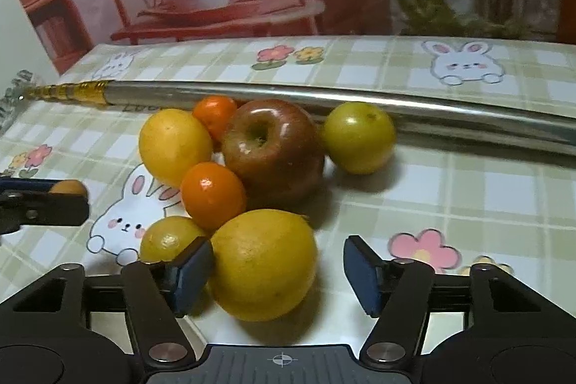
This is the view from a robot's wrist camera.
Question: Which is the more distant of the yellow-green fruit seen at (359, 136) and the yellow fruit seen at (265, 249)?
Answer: The yellow-green fruit.

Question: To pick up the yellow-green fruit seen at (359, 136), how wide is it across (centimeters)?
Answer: Around 4.7 cm.

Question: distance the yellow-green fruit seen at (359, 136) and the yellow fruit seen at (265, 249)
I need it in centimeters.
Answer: Around 9.9 cm.

